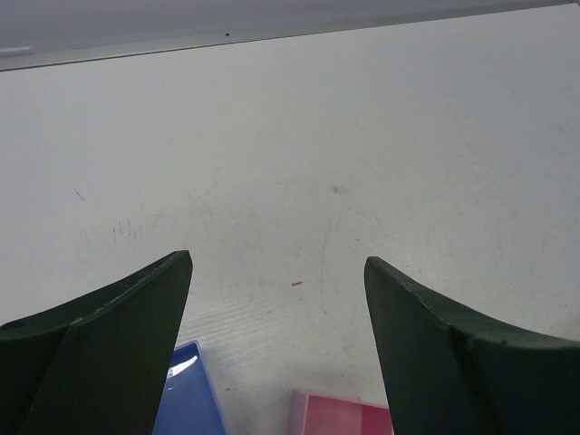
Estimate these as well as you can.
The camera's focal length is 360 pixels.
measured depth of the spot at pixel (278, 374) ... 34.8 centimetres
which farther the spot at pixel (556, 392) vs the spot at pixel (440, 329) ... the spot at pixel (440, 329)
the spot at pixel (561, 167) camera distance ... 51.0 centimetres
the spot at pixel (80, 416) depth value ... 7.6 centimetres
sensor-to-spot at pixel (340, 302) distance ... 38.5 centimetres
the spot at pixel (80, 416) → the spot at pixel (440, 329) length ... 8.0 centimetres
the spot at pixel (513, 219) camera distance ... 46.1 centimetres
